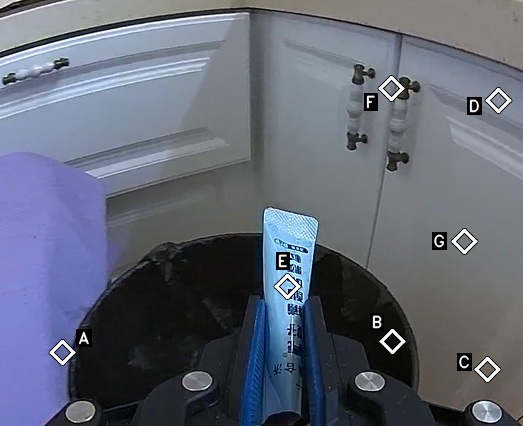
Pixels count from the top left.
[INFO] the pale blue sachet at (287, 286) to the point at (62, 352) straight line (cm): 17.8
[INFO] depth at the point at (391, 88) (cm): 42.6
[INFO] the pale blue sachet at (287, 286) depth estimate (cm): 12.9
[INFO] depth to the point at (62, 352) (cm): 21.3
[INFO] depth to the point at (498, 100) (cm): 29.8
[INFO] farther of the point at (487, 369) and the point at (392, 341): point at (487, 369)
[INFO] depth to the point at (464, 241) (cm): 38.9
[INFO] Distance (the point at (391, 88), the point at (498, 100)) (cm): 15.1
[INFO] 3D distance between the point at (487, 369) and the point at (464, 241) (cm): 17.5
